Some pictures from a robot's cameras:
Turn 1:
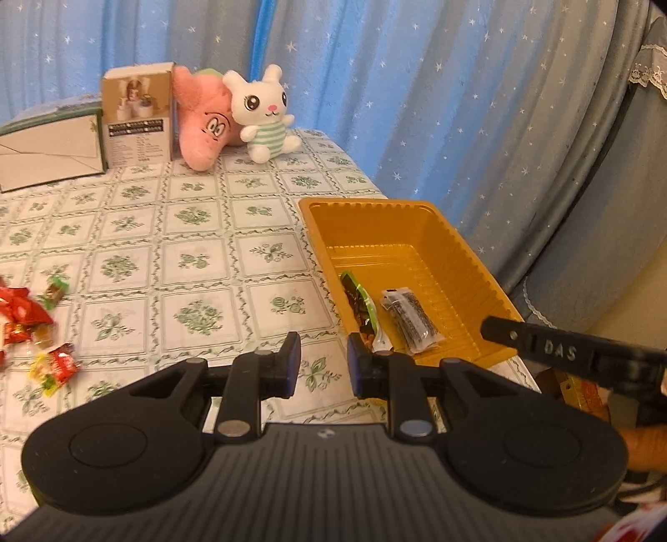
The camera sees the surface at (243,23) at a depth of 53.7 cm.
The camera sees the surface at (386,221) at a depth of 44.8 cm.
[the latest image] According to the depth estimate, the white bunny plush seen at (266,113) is 52.2 cm from the camera.
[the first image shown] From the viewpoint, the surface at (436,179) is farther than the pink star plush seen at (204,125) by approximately 47.9 cm.
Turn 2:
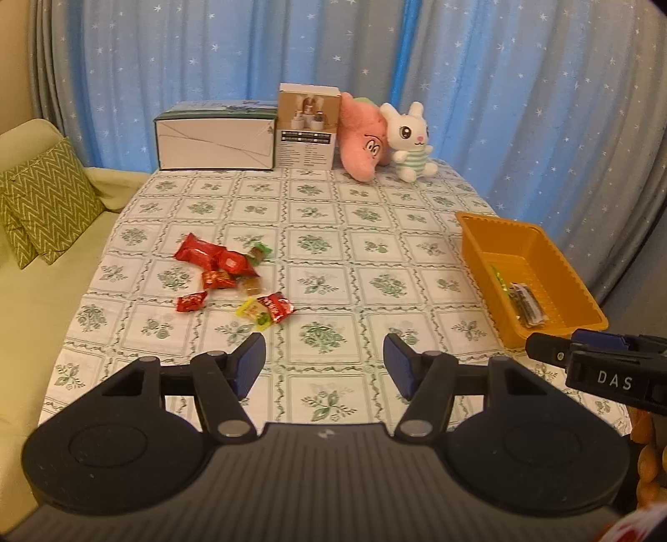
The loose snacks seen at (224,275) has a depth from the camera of 39.6 cm.
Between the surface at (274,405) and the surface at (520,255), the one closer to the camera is the surface at (274,405).
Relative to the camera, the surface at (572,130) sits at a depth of 75.7 cm.
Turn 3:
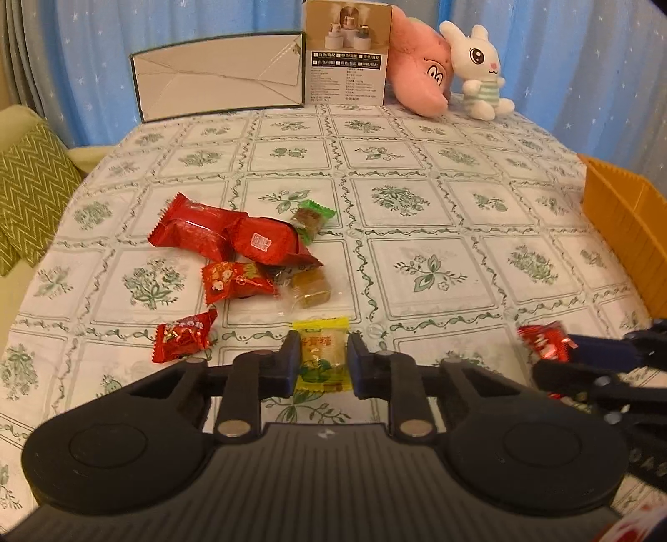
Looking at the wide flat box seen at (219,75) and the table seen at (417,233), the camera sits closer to the table.
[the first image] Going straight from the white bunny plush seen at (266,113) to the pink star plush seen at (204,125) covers 12.0 cm.
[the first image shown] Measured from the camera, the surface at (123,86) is 39.4 cm away.
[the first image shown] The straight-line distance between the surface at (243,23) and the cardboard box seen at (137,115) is 33.2 cm.
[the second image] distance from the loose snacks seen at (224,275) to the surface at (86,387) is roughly 23.4 cm
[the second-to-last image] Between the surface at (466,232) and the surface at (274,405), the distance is 38.2 cm.
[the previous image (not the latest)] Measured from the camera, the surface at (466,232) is 46.6 cm away.
